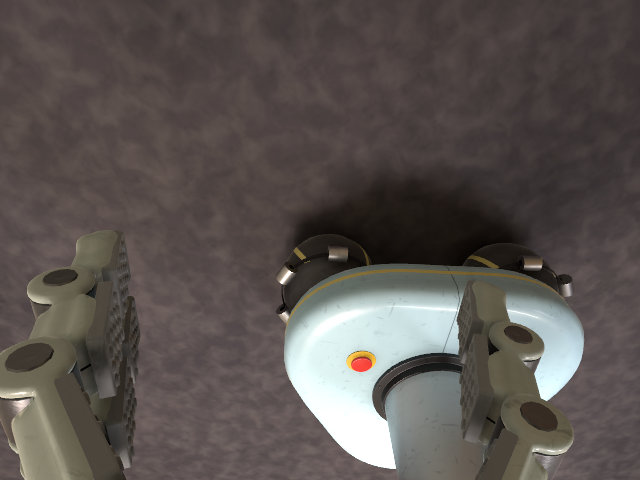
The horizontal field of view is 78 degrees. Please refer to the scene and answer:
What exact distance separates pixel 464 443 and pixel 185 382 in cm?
76.5

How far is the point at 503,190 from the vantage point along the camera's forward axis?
76.9 cm

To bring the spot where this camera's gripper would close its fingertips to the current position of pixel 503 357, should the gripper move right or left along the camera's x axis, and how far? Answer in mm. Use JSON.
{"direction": "right", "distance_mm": 57}

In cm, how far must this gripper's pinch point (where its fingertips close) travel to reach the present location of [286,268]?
53.8

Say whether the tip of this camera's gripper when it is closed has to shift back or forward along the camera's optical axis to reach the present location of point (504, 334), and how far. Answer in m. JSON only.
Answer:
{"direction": "back", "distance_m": 0.029}

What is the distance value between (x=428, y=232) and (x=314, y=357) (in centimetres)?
36.1

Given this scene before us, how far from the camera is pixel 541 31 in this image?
0.622m

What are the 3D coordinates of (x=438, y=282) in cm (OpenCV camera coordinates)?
(17.8, 6.4, 59.4)

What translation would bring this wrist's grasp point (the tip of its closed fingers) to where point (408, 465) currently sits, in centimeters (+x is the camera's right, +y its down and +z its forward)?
(12.8, 29.1, 39.9)

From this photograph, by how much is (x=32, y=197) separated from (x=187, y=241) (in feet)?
0.960

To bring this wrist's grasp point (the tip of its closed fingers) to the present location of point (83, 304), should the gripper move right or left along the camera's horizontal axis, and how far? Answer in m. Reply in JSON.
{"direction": "left", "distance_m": 0.049}

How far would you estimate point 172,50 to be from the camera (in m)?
0.622

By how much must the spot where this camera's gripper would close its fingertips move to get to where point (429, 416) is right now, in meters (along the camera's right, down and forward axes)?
(0.164, 0.234, 0.423)

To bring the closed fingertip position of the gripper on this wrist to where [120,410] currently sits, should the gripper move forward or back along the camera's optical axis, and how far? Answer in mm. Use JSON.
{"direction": "back", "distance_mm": 45}

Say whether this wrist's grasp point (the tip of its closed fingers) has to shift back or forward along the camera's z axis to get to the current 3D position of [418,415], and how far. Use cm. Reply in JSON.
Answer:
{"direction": "forward", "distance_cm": 43.3}

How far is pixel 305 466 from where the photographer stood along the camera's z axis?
4.221ft

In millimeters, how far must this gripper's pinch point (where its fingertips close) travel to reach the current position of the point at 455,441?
495

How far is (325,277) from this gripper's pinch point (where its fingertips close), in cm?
52.9

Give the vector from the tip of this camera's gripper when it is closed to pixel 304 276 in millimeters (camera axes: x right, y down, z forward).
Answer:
(-20, 43, 538)

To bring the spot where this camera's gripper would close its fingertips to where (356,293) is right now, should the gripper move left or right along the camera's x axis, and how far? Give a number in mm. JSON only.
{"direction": "right", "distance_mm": 61}
